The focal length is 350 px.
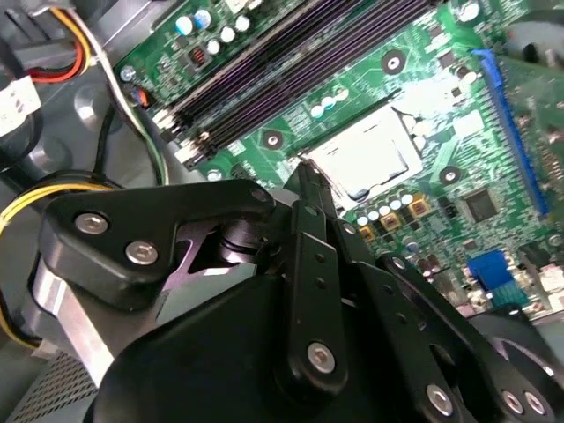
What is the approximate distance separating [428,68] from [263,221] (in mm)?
127

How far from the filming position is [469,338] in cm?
9.3

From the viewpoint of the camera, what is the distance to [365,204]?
0.215 metres

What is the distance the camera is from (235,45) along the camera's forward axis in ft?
0.568

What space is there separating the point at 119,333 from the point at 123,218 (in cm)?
2.5

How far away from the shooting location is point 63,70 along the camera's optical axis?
0.531ft

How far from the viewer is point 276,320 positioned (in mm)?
75

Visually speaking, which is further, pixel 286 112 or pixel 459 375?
pixel 286 112

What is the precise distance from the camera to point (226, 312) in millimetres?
72

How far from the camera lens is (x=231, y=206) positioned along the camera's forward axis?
103 mm

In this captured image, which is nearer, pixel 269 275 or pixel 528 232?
pixel 269 275

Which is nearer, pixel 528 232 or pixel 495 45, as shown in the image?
pixel 495 45

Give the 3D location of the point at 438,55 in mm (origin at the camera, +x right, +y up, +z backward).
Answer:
(78, 77, -172)

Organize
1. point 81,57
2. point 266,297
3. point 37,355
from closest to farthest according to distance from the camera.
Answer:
point 266,297 < point 81,57 < point 37,355

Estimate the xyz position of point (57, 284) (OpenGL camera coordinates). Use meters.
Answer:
(-0.046, -0.016, -0.072)

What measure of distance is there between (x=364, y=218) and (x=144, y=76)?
0.151m

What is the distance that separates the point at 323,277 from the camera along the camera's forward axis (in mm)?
86

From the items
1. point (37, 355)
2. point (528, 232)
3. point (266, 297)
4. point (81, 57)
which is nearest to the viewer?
point (266, 297)

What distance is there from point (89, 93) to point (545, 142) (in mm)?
239

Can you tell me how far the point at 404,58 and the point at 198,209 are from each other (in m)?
0.138

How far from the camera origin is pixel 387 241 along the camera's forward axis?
23.2cm

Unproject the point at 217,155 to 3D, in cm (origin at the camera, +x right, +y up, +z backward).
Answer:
(-3.8, 3.2, -20.9)
